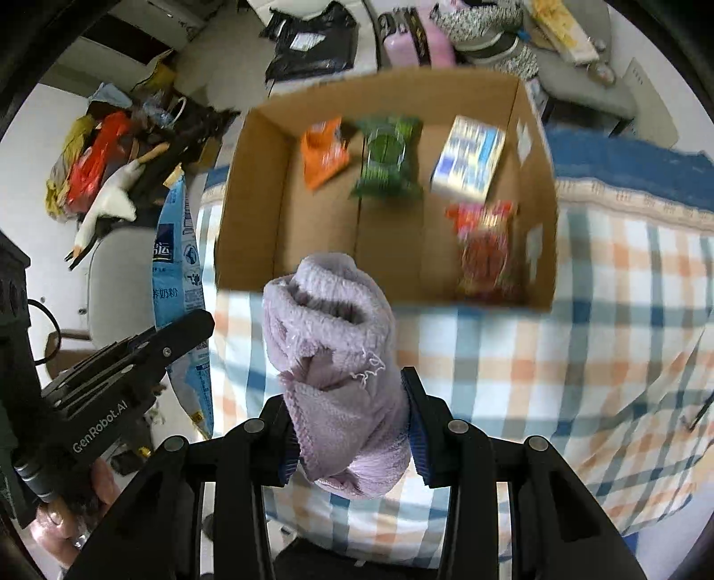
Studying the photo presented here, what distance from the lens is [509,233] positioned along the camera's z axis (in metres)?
0.269

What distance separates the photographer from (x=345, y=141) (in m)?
0.346

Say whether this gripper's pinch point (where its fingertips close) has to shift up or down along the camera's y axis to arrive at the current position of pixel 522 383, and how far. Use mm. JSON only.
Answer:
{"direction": "down", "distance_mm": 60}

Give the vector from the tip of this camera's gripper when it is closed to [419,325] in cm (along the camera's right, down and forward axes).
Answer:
(7.5, -0.9, 19.0)

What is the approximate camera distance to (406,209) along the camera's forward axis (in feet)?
1.065

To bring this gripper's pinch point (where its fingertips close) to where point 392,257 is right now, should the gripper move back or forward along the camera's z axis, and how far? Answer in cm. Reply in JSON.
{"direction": "forward", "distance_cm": 20.1}

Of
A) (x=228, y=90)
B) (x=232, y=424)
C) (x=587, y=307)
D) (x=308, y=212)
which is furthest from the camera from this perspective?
(x=228, y=90)

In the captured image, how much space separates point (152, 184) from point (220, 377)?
1386mm

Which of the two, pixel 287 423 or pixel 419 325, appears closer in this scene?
pixel 287 423

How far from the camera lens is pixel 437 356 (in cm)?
31.2

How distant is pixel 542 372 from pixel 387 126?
1.188ft

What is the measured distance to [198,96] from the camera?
1598mm

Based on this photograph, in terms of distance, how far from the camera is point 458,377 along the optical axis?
303 millimetres

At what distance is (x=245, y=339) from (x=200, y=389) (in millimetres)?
259

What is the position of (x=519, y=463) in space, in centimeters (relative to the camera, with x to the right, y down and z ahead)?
(4.8, 4.7, 5.9)

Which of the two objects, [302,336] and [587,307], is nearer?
[302,336]

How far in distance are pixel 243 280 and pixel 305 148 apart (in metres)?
0.191

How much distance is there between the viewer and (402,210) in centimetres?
32.6

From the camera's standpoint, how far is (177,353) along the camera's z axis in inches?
4.94

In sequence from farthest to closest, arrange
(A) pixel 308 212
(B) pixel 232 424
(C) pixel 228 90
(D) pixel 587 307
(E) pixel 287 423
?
(C) pixel 228 90, (B) pixel 232 424, (A) pixel 308 212, (D) pixel 587 307, (E) pixel 287 423

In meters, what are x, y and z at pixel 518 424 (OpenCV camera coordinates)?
(0.203, 0.151, 0.274)

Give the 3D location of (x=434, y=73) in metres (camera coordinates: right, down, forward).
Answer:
(0.086, -0.250, 0.213)

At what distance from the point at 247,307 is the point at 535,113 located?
44.8cm

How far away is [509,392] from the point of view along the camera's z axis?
28.1 cm

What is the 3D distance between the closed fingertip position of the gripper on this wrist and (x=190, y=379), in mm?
105

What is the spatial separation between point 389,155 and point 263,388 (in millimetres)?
367
